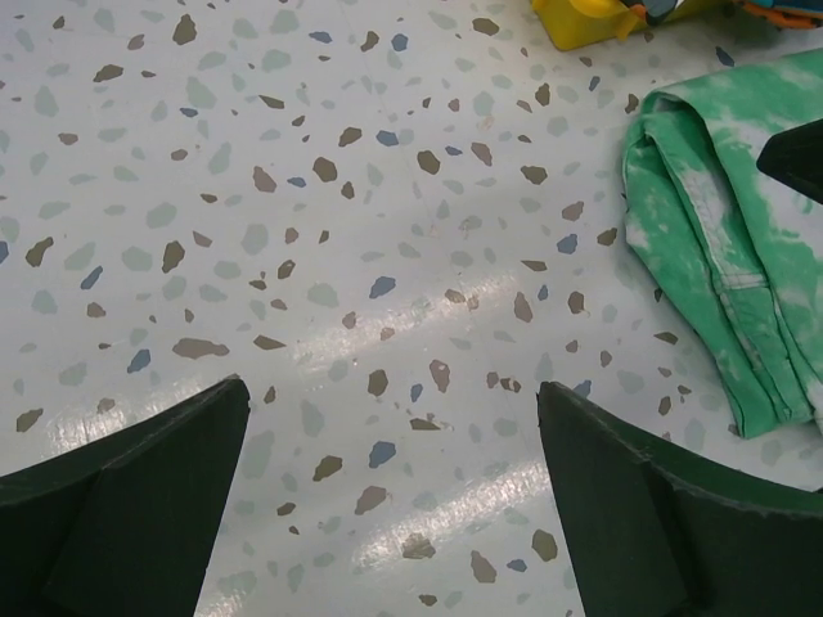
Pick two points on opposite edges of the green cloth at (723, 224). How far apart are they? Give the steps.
Physical span ≈ 22.3 cm
Edges: (723, 72), (723, 382)
Span in pixels = 382 - 72 = 310 px
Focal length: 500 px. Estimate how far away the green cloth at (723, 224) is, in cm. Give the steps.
Depth = focal length · physical span / span in pixels = 500 · 22.3 / 310 = 36.0 cm
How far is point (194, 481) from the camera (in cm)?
11.2
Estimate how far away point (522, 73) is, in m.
0.38
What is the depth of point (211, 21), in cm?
34.5
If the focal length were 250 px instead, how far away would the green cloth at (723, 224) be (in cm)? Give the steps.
Depth = focal length · physical span / span in pixels = 250 · 22.3 / 310 = 18.0 cm
